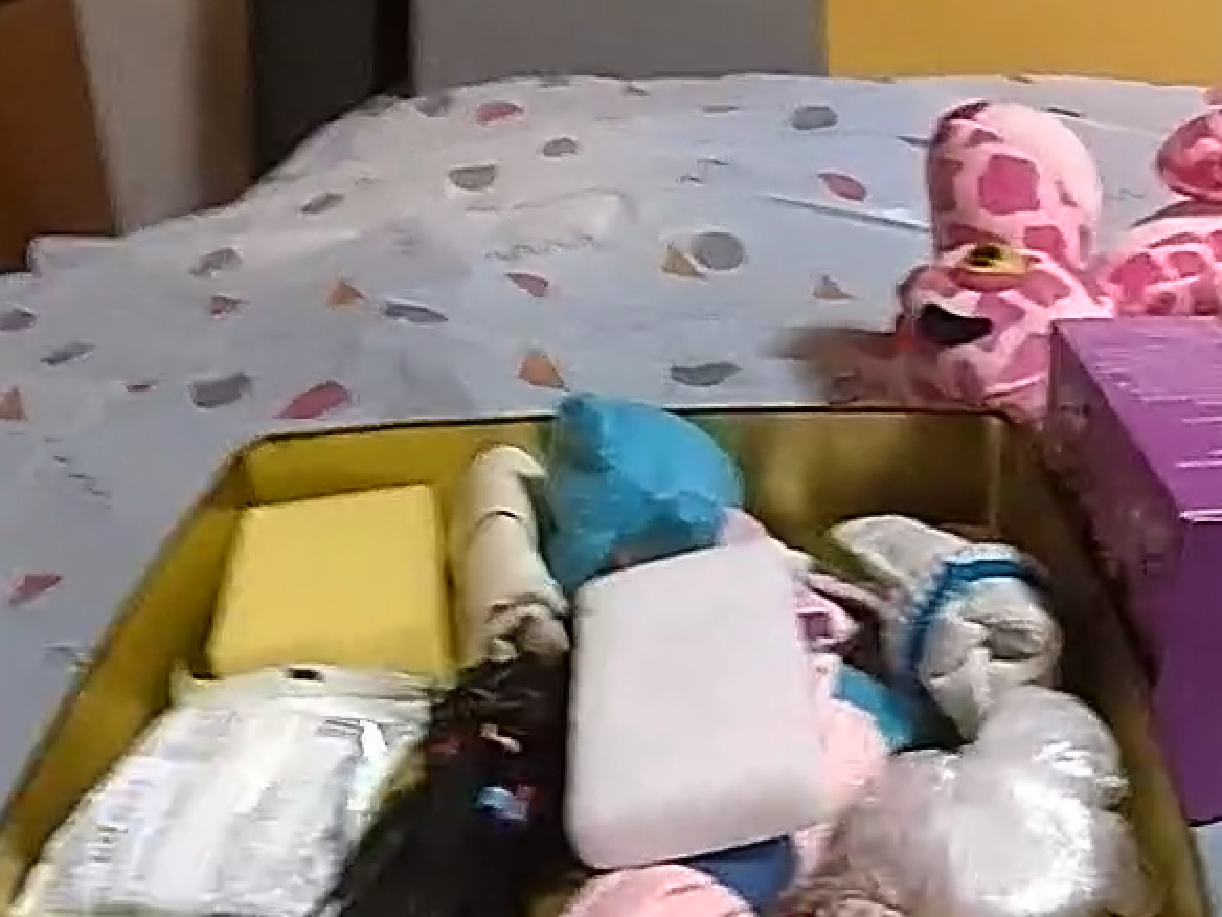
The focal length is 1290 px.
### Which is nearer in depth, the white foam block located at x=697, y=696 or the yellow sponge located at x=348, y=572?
white foam block

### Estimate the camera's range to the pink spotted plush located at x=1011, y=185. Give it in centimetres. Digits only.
43.6

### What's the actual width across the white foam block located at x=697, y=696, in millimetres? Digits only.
59

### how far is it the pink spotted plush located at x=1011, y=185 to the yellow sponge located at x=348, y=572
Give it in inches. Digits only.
11.3

